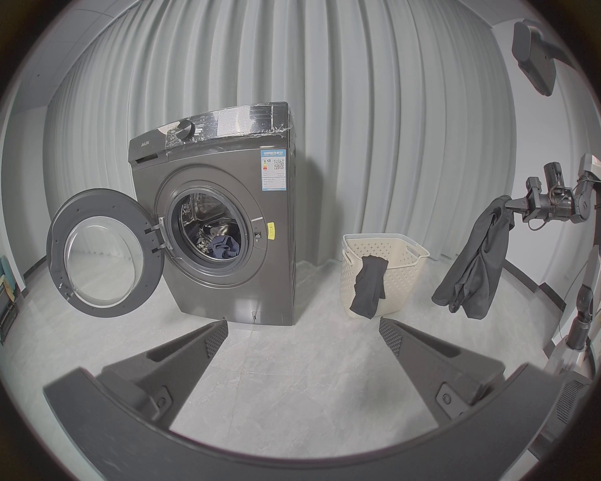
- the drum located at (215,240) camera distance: 66.8 cm
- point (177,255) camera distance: 54.8 cm
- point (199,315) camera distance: 69.1 cm
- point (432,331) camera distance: 60.0 cm
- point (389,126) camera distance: 76.7 cm
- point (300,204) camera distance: 100.5 cm
